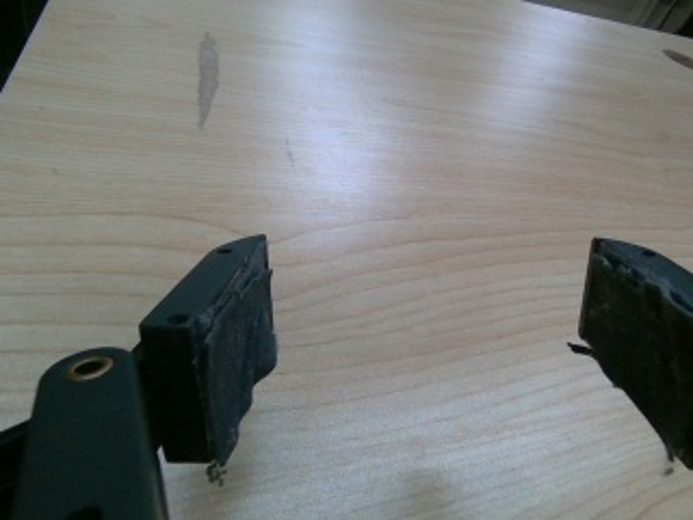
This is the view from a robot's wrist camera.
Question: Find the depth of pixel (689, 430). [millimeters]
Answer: 68 millimeters

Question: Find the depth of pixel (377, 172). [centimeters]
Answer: 20.2 centimeters

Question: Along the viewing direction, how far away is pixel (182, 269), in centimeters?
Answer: 14.5 centimeters

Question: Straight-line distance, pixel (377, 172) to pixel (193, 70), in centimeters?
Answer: 10.1 centimeters

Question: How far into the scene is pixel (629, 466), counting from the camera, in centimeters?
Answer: 12.9 centimeters

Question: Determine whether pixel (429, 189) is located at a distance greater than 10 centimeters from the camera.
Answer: yes

